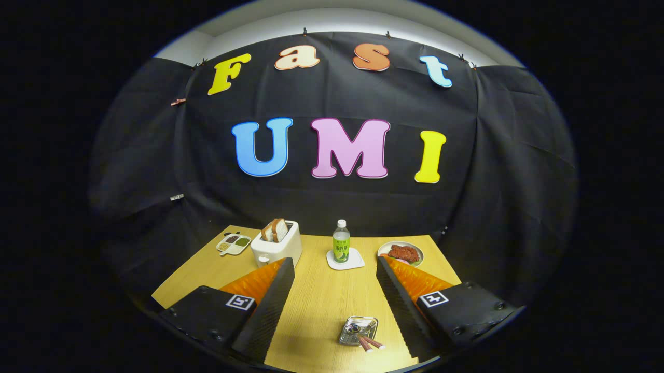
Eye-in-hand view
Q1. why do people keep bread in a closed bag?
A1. It slows the bread from drying out.

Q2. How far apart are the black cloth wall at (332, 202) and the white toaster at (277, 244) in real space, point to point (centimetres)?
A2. I get 39.0 centimetres.

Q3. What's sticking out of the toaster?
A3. Slices of bread

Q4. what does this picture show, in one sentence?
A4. It shows a gripper's view of a wooden table with a few food items and a toaster, in front of a black backdrop with big colorful letters.

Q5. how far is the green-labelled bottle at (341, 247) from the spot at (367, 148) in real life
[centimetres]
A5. I'd say 49.3 centimetres.

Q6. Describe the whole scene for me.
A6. A fisheye view looks over a light wooden table holding a white toaster with bread, a bottle, some plates and a shiny metallic container, with two gripper fingers reaching in from the bottom. Behind the table hangs black cloth with colorful letters spelling "Fast UMI".

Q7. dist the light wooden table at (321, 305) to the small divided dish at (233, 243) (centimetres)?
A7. Around 55.8 centimetres, point to point.

